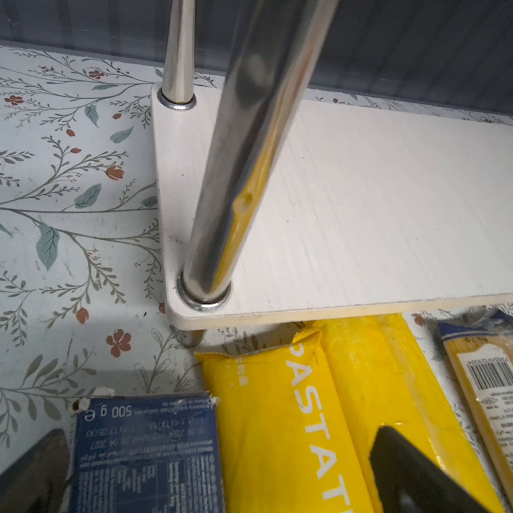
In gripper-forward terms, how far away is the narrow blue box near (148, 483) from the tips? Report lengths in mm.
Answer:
24 millimetres.
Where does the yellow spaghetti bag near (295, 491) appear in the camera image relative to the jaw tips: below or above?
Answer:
Below.
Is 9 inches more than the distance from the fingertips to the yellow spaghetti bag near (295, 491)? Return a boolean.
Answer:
True
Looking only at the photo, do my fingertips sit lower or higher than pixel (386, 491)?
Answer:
Higher.
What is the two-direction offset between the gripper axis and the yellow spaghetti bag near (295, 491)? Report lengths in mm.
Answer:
Right: 39 millimetres, down: 81 millimetres.
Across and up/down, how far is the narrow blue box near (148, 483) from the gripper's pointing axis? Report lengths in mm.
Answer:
Left: 34 millimetres, down: 61 millimetres.
